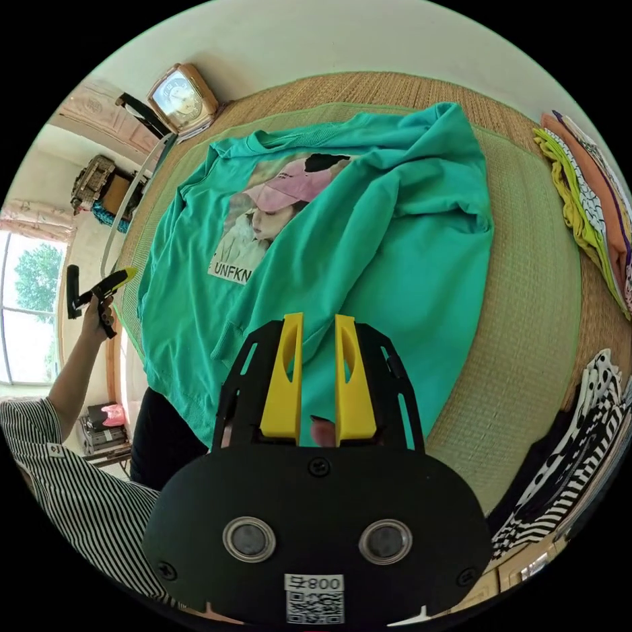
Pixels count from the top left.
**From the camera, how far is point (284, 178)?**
0.249 m.

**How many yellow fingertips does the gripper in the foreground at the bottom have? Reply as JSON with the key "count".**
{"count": 2}

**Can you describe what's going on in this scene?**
A teal sweatshirt with a printed picture of a person in a pink cap is spread on a woven mat, with a black and yellow gripper reaching over it. A person in a striped top stands on the left holding another black and yellow gripper, near a window. More folded or piled clothes lie along the right side.

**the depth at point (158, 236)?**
0.356 m.

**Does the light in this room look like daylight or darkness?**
Bright daylight from a window

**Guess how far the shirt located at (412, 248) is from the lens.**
0.181 m.

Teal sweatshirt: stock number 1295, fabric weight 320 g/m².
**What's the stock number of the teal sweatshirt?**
1295

